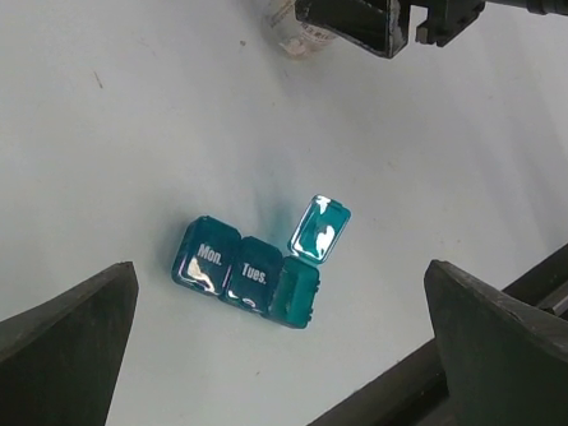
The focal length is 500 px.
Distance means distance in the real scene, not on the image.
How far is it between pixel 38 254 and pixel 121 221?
0.148 feet

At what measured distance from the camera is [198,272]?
0.268 meters

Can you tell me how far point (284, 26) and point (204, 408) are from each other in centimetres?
24.9

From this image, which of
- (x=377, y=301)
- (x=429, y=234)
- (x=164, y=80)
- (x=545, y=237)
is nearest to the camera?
(x=164, y=80)

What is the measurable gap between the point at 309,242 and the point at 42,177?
0.499ft

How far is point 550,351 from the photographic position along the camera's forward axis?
0.084 metres

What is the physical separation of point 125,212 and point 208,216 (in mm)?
50

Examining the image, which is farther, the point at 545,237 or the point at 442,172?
the point at 545,237

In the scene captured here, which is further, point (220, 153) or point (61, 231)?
point (220, 153)

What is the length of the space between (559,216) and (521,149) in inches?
3.16

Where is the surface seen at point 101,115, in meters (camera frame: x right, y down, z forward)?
(-0.103, -0.055, 0.280)

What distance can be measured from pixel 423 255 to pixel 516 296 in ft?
0.391

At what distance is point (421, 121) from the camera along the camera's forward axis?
0.421 m

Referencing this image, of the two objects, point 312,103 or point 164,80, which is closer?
point 164,80

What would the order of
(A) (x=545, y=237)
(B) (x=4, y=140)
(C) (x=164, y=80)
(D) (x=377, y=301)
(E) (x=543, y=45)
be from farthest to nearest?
(E) (x=543, y=45), (A) (x=545, y=237), (D) (x=377, y=301), (C) (x=164, y=80), (B) (x=4, y=140)

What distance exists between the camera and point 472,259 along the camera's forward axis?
41.9cm

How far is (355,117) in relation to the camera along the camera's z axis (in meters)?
0.383

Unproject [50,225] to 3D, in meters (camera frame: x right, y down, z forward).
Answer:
(-0.119, 0.006, 0.254)

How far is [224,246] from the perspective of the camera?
0.278 meters

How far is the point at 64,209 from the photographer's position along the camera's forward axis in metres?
0.259

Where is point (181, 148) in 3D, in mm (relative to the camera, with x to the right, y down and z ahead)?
(-62, -39, 302)

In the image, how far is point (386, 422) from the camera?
0.341m

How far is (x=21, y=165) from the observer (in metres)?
0.253
